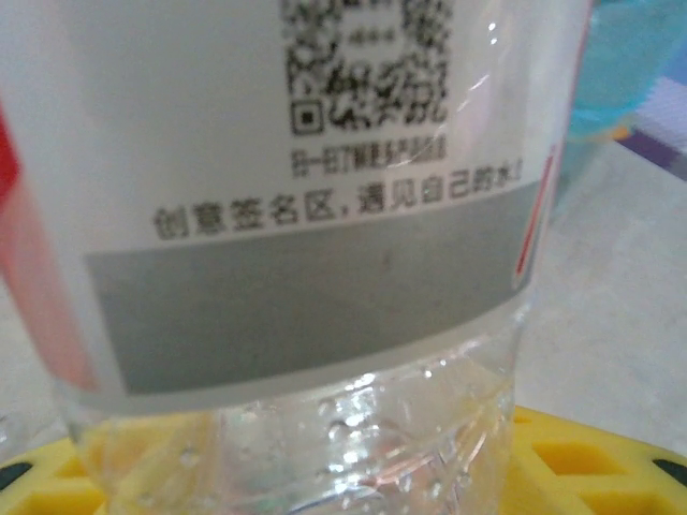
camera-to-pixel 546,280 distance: 49.7 cm.
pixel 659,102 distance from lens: 62.9 cm.
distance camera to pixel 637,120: 66.8 cm.
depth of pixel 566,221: 55.0 cm.
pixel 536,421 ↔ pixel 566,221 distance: 54.9 cm.
